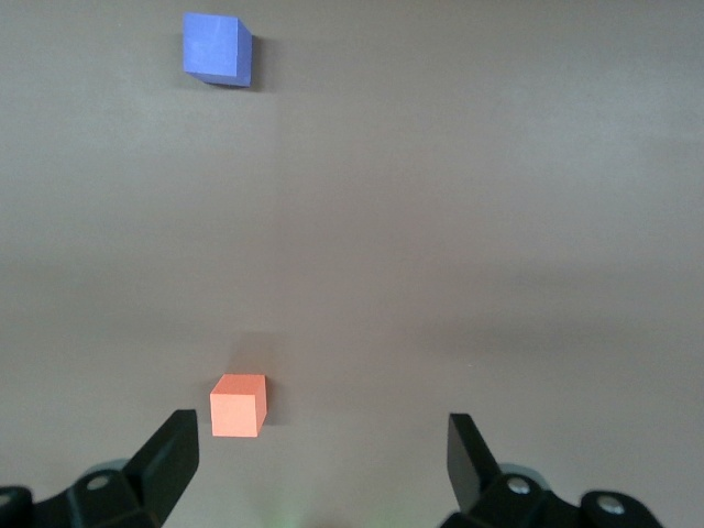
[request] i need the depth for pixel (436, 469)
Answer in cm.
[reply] 64.2 centimeters
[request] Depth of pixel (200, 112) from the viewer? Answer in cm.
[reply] 53.5 centimeters
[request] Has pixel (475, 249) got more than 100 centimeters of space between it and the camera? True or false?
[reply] false
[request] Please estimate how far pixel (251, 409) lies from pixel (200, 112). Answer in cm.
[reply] 39.0 centimeters
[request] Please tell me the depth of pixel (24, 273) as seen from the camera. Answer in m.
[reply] 0.581 meters
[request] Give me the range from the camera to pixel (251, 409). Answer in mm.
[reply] 563 millimeters
